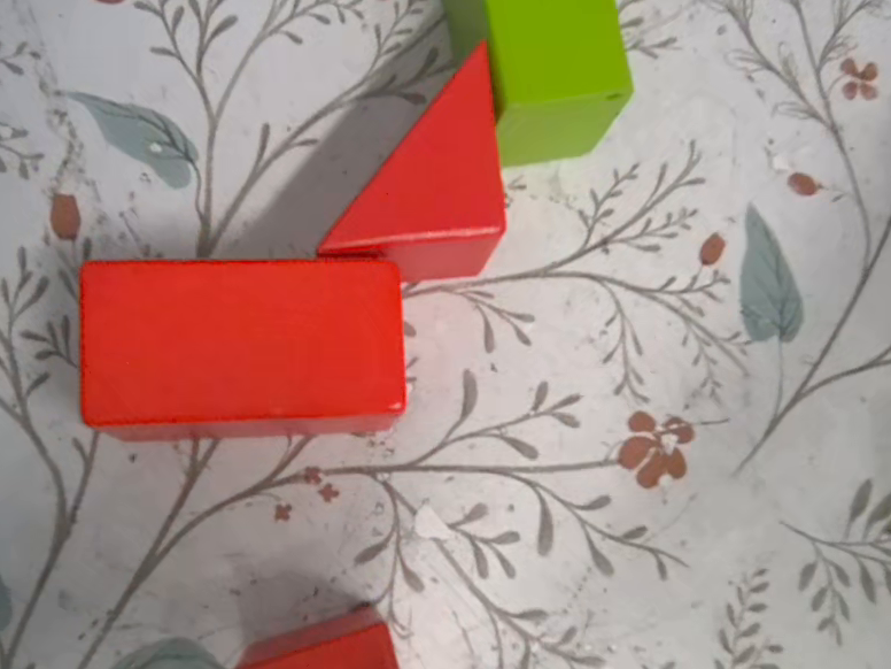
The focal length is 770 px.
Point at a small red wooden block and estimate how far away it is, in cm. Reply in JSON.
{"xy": [223, 347], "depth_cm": 14.2}
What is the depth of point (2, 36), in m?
0.17
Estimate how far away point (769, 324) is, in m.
0.19
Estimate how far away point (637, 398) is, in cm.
18.4
